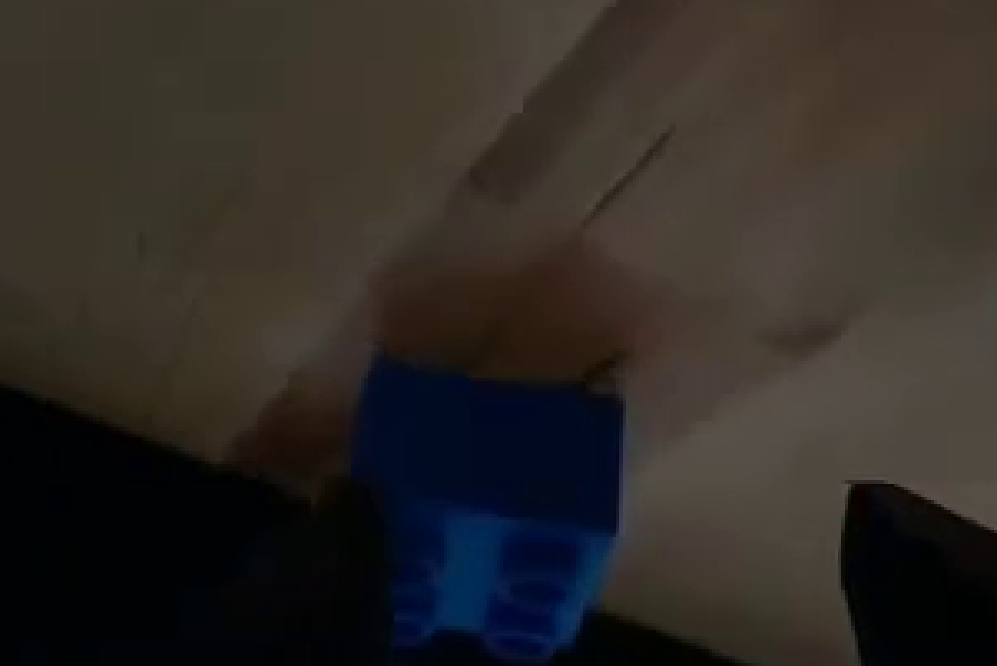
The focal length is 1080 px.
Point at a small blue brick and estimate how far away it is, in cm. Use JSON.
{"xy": [481, 455], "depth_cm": 12.6}
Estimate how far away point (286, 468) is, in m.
0.15
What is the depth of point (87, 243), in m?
0.12
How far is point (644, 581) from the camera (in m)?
0.18
